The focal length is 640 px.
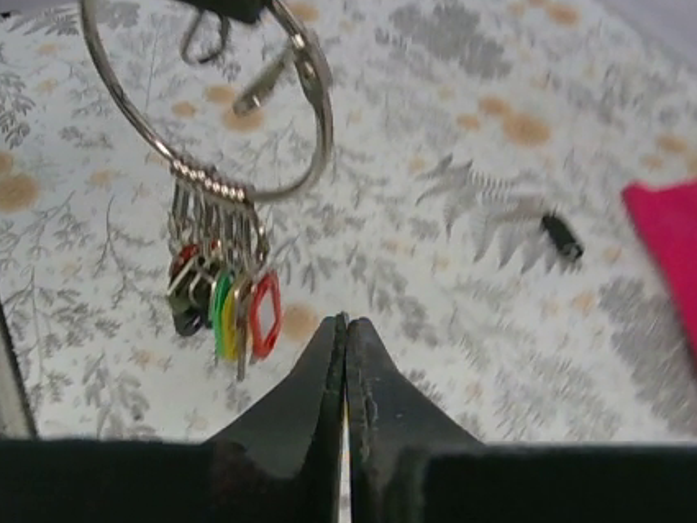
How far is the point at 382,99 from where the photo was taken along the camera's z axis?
61.6 cm

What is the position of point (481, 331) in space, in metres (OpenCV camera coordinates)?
(0.096, 0.051, 0.465)

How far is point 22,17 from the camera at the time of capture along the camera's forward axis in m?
0.656

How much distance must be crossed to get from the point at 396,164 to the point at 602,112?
230 millimetres

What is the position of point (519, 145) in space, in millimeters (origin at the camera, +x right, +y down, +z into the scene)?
(157, -108, 590)

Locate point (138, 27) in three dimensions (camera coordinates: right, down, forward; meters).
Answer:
(-0.217, -0.242, 0.657)

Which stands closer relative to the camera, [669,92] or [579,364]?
[579,364]

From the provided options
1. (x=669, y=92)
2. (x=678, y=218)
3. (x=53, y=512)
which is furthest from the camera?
(x=669, y=92)

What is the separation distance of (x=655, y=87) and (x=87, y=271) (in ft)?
1.897

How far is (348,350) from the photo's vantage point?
4.74 inches

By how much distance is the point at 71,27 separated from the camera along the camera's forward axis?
65.0cm

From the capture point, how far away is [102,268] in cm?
47.4

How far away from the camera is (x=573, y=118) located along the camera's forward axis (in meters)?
0.619

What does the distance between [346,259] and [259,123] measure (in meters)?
0.170

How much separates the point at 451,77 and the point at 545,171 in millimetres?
146

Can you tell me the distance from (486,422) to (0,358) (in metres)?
0.324

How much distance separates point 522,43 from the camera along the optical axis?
69.2 centimetres

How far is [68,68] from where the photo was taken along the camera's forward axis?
61.0 cm

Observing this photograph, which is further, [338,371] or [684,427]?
[684,427]

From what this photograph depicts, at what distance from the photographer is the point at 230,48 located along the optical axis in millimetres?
647

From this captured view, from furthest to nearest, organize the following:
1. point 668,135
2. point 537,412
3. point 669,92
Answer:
point 669,92 → point 668,135 → point 537,412

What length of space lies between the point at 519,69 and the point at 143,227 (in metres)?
0.412

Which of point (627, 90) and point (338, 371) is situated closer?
point (338, 371)
